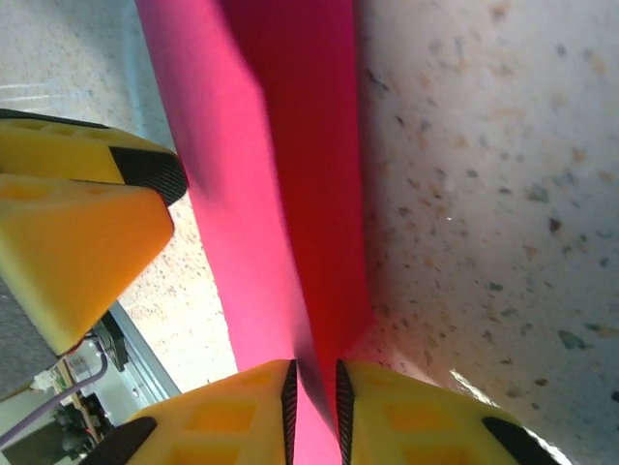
- Does the surface at (81, 363) sit beyond the 20 centimetres mark from the camera? Return a boolean.
- true
- What's the distance from my viewpoint to the magenta paper sheet located at (280, 164)? Give it in cm.
- It's about 7.5 centimetres away.
- Give me the range from the camera to the surface at (120, 277). Give it in cm.
- Maybe 9.2 centimetres.
- Which is closest to the camera between the surface at (434, 170) and the surface at (137, 158)?
- The surface at (434, 170), by the look of it.
- Which is nearest the camera out of the surface at (440, 336) and the surface at (220, 303)?
- That would be the surface at (440, 336).
